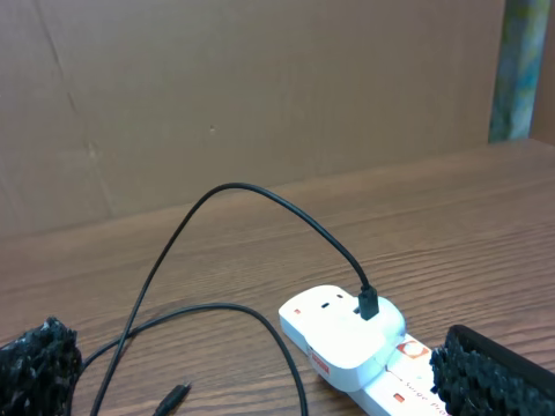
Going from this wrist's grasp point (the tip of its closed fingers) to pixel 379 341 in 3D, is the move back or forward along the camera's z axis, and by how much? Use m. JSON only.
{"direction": "forward", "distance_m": 0.154}

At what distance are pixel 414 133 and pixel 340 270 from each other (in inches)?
13.63

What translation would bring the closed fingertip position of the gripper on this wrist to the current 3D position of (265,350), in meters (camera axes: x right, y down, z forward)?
(-0.007, 0.089, 0.229)

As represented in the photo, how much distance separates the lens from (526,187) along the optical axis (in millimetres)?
513

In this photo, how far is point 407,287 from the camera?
0.372 meters

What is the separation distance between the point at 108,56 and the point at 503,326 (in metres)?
0.572

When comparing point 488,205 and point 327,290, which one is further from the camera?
point 488,205

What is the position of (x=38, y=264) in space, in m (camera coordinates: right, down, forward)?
(-0.338, 0.079, 0.516)

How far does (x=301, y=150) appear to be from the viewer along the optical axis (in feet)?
2.051

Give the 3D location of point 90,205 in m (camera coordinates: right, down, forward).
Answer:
(-0.309, -0.005, 0.607)

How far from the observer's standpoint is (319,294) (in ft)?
1.124

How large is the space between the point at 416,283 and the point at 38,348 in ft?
1.160

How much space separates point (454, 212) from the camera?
19.06 inches

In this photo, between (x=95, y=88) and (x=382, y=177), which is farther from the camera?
(x=382, y=177)

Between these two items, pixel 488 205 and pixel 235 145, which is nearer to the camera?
pixel 488 205

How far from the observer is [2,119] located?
53.6 cm

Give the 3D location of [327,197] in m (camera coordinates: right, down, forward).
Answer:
(0.075, -0.017, 0.572)

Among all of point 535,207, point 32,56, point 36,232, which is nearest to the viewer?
point 535,207

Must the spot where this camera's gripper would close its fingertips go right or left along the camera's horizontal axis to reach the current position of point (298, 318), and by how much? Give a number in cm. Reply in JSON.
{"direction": "right", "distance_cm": 2.2}

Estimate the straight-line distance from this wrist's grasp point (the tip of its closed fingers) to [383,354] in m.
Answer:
0.183

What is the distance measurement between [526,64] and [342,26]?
0.321 metres

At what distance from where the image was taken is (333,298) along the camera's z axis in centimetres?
33.4

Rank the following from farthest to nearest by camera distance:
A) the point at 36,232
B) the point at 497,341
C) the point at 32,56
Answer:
the point at 36,232
the point at 32,56
the point at 497,341

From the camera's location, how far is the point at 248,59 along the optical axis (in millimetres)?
555

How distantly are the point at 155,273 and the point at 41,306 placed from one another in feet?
0.441

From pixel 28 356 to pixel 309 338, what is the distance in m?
0.217

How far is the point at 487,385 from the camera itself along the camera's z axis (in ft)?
0.259
